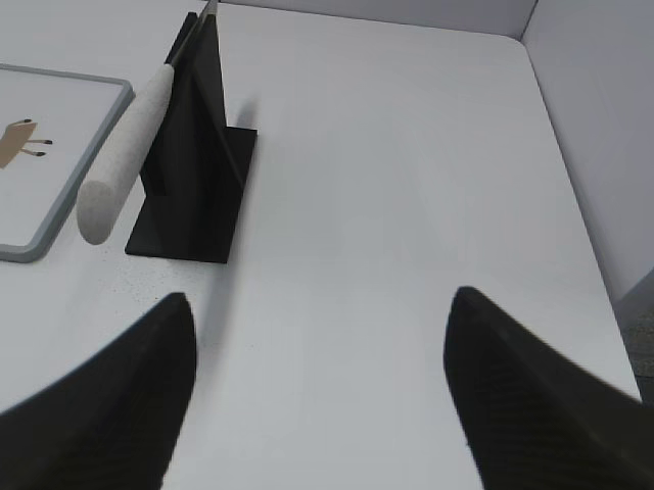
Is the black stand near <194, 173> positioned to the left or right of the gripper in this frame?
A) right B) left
B
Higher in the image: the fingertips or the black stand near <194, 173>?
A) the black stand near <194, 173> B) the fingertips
A
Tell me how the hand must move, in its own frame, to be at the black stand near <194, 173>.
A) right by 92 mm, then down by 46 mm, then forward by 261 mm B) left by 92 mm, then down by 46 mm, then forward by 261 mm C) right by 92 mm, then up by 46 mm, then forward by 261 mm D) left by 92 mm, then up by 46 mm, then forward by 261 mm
B
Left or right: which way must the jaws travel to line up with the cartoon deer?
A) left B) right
A
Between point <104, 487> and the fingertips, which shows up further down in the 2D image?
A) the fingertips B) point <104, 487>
B
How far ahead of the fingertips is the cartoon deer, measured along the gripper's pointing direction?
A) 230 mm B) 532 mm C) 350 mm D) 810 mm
C
